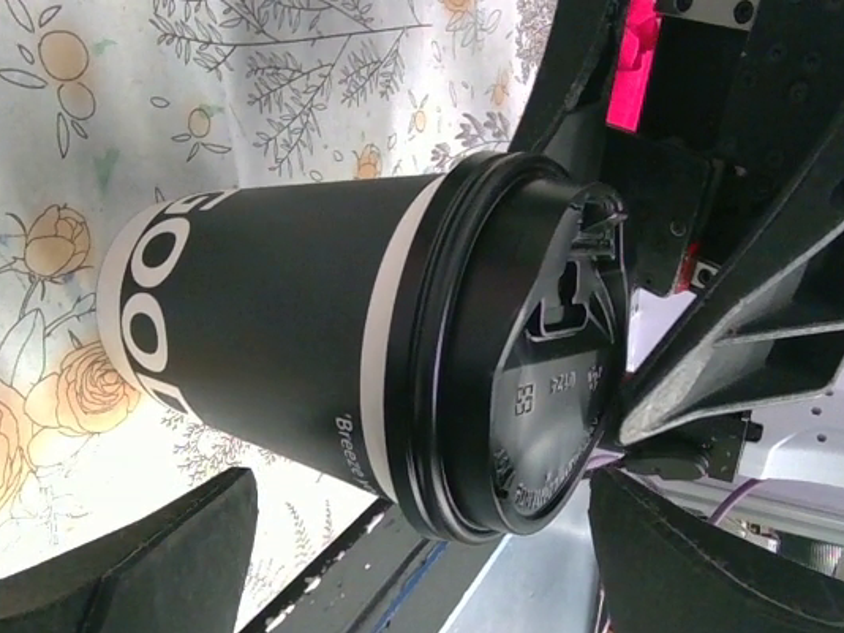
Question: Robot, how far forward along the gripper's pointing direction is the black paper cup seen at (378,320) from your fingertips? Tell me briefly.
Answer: Roughly 0.8cm ahead of the tips.

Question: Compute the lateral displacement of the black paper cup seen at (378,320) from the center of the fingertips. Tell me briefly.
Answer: Estimate: 0.8cm to the left.

